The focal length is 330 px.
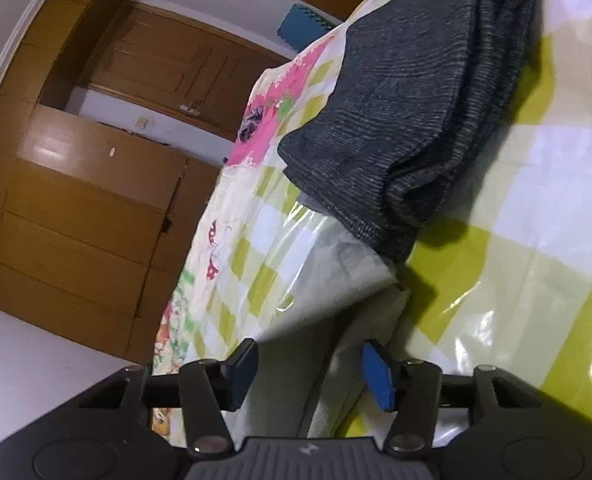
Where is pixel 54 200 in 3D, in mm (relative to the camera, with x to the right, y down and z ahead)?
(-1708, -315, 1907)

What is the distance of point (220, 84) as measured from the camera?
2.52 metres

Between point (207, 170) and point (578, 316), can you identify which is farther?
point (207, 170)

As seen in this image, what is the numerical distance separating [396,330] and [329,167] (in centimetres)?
10.9

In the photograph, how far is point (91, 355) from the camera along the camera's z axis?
2178 millimetres

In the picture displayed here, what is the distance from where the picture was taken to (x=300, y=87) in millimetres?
648

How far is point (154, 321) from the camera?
2.36m

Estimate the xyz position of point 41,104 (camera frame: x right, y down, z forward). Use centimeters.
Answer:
(-192.3, -106.7, 182.6)

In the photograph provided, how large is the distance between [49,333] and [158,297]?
1064 millimetres

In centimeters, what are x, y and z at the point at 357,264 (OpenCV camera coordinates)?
(2.9, 1.1, 15.6)

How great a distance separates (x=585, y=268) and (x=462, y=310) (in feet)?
0.19

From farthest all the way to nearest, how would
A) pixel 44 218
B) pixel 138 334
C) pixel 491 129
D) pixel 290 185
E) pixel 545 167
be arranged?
pixel 138 334 > pixel 44 218 > pixel 290 185 > pixel 491 129 > pixel 545 167

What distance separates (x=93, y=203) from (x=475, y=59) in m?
2.42

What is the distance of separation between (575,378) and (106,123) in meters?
2.94

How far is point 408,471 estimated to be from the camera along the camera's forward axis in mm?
43

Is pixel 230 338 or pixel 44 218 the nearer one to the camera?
pixel 230 338

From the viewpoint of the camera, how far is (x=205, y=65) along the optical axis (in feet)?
7.98

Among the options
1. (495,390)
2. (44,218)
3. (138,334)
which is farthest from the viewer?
(138,334)

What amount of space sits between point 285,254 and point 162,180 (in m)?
2.07

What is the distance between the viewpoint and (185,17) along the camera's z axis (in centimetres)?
224.5

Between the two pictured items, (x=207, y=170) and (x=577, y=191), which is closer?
(x=577, y=191)

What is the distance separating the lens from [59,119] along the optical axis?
1798mm

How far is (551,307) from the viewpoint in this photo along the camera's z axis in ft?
0.28
